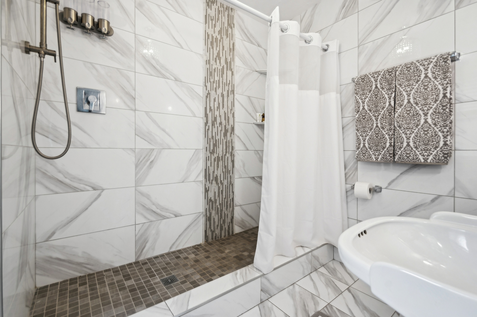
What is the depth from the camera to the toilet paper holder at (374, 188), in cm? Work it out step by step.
Edges: (351, 185), (381, 189)
True size across the line of sight ≈ 26.2 cm
Size in pixels = sqrt((381 - 351)^2 + (189 - 185)^2) = 30 px
Focal length ≈ 200 px
Depth = focal length * true size / size in pixels = 200 * 26.2 / 30 = 174.7 cm
